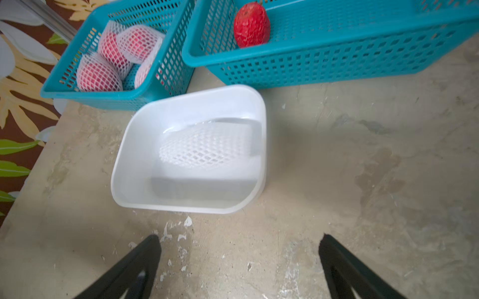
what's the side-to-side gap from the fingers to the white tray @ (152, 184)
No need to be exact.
left: 0.16 m
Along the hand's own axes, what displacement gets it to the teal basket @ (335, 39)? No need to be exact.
right: 0.09 m / up: 0.10 m / forward: 0.13 m
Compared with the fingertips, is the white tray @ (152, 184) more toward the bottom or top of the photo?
top
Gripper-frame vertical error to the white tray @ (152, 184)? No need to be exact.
down: 0.11 m
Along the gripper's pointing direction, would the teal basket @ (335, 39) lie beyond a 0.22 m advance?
no
